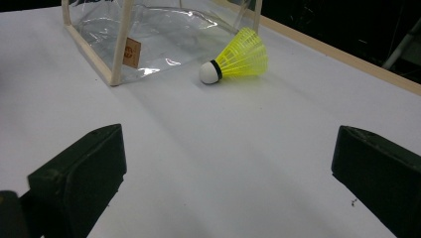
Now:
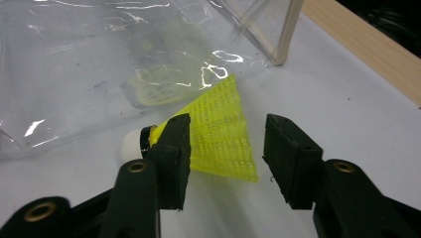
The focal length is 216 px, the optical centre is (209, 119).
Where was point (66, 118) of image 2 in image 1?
[151, 67]
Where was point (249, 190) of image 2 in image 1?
[255, 84]
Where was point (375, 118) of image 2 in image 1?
[306, 59]
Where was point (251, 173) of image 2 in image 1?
[255, 66]
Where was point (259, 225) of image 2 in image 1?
[263, 93]
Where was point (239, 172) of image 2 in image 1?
[250, 67]
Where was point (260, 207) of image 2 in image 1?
[261, 88]
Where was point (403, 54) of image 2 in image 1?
[316, 41]
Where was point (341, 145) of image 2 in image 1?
[292, 68]
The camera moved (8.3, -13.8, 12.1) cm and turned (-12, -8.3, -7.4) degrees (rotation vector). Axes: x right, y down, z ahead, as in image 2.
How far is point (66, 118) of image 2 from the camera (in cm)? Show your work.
Match in image 1: (151, 67)
Lens distortion: small
With the camera's turn undone = (151, 67) rotated by (12, 8.3, 7.4) degrees = (191, 12)
Shift in x = 191 - 66 = 125 px
Pixels from centre = 191 - 209 = -18 px
Depth = (focal length × move right - pixels from centre × move ahead) / shift = (216 × 8.3 - (-18) × 12.1) / 125 = (1792.8 - (-217.8)) / 125 = 2010.6 / 125 = 16.1 cm
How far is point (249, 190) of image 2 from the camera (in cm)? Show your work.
Match in image 1: (255, 84)
Lens distortion: small
With the camera's turn undone = (255, 84) rotated by (12, 8.3, 7.4) degrees = (301, 42)
Shift in y = 42 - 190 = -148 px
Pixels from centre = 42 - 119 = -77 px
Depth = (focal length × move down - pixels from centre × move ahead) / shift = (216 × (-13.8) - (-77) × 12.1) / (-148) = (-2980.8 - (-931.7)) / (-148) = -2049.1 / (-148) = 13.8 cm
